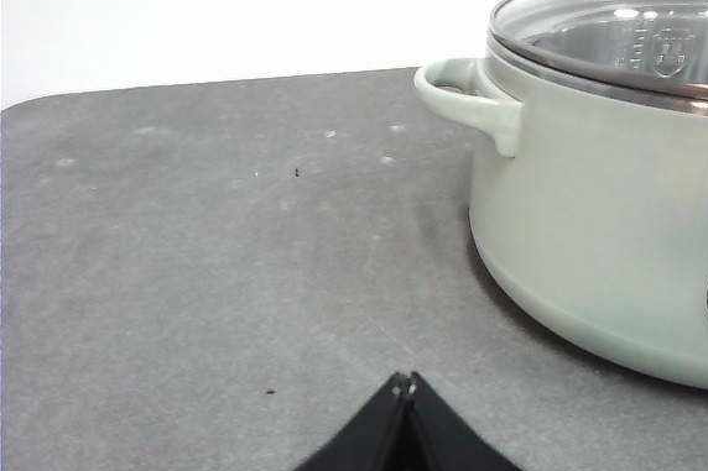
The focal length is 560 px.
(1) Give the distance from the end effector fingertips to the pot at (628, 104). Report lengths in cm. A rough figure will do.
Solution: 13 centimeters
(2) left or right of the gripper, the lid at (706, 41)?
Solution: right
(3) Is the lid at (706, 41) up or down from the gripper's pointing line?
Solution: up
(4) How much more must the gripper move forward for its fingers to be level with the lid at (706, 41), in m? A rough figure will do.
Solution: 0.25 meters
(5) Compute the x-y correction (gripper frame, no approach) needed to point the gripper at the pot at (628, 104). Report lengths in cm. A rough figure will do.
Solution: 8 centimeters right and 6 centimeters up
